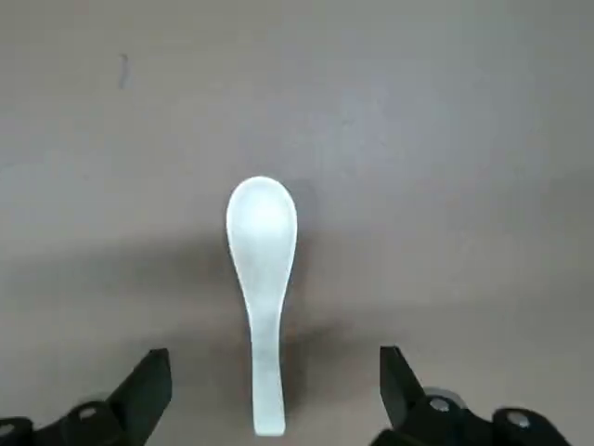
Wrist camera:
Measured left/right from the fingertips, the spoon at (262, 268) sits 0.4 inches to the left.
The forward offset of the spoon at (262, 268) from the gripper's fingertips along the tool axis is 1.4 inches.
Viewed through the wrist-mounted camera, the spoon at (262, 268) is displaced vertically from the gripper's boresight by 1.1 inches up.
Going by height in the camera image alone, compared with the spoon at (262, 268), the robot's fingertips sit lower.
